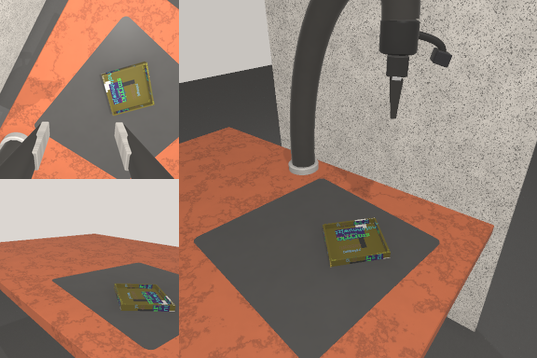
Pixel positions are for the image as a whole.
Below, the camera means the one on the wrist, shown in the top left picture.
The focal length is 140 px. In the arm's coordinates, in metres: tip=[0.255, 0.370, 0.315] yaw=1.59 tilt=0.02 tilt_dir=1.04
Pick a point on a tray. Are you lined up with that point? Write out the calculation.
Tray: pixel (129, 88)
Going straight down, the gripper lands at: (81, 64)
Error right in the picture: about 0.130 m
Error up in the picture: about -0.066 m
Picture right, in the arm's axes = (cos(yaw), sin(yaw)) = (cos(1.59), sin(1.59)) = (-0.019, 1.000)
Picture up, in the arm's axes = (-sin(yaw), cos(yaw)) = (-1.000, -0.019)
Move = error right * picture right + error up * picture up = 0.130 * (-0.019, 1.000) + (-0.066) * (-1.000, -0.019) = (0.064, 0.131) m
New position = tip + move = (0.255, 0.370) + (0.064, 0.131) = (0.319, 0.501) m
Length of the move = sqrt(0.064^2 + 0.131^2) = 0.146 m
Lined up (within 0.02 m)? 0.146 >= 0.02, so no
